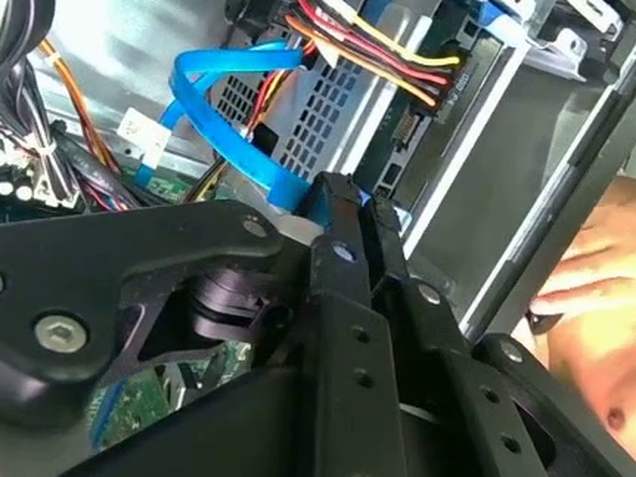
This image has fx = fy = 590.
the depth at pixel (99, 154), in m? 0.257
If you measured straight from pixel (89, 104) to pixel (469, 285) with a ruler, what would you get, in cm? 20.8
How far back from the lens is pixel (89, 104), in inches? 11.7
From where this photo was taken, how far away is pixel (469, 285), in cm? 25.5
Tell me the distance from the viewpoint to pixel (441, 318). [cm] 12.0
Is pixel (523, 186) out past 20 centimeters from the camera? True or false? True.
